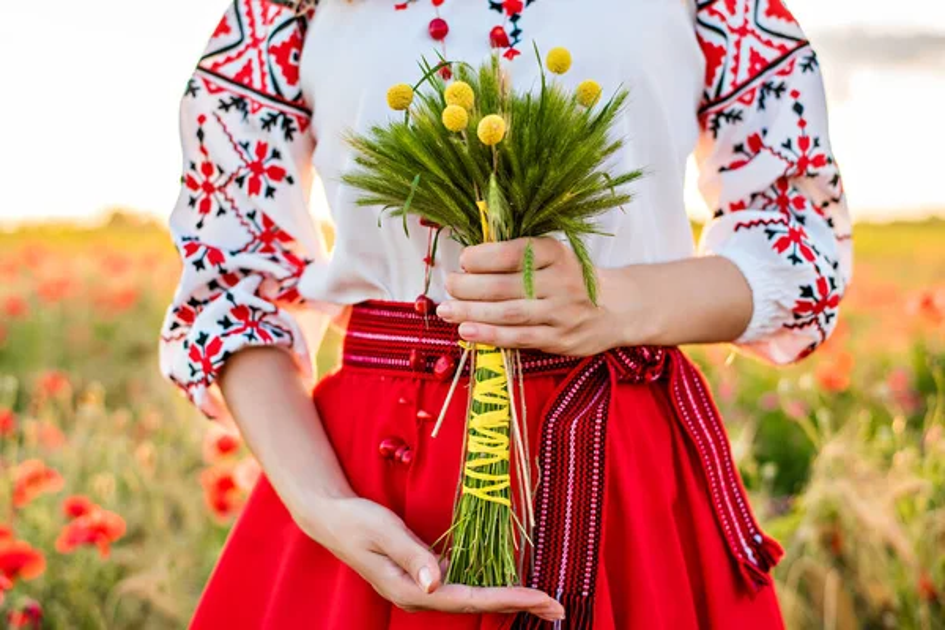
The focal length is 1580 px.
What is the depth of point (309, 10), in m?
1.36
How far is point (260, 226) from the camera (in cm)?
134.3
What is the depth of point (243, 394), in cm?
128.4
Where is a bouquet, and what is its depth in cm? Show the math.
Pixel: (495, 199)
Edges: (490, 581), (495, 57)
Size in pixels = sqrt((495 - 490)^2 + (581 - 57)^2) = 524 px
Actual size ≈ 36.0 cm
Depth = focal length * actual size / size in pixels = 1580 * 36.0 / 524 = 108.5 cm
